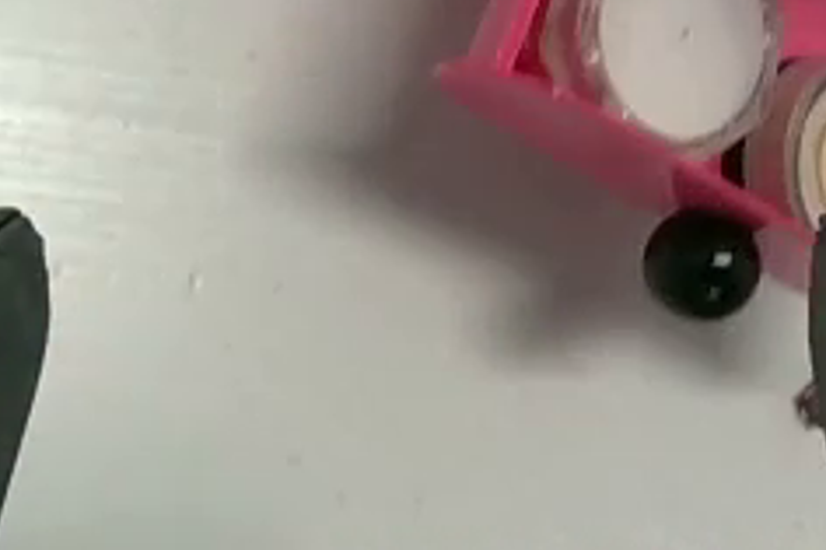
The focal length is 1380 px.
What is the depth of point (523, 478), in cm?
40.0
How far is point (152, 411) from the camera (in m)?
0.342
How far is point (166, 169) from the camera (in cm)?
35.4
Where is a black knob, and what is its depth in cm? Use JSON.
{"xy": [701, 260], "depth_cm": 34.8}
